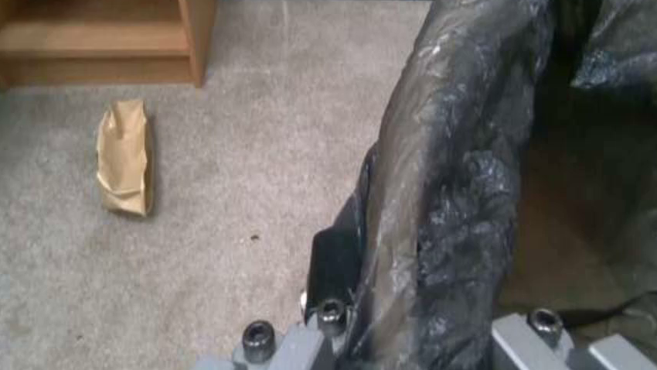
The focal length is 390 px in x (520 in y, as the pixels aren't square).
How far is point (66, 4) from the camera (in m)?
0.869
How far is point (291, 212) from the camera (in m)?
0.696
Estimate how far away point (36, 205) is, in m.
0.654
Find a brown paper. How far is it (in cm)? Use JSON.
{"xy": [124, 141], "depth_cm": 68.9}
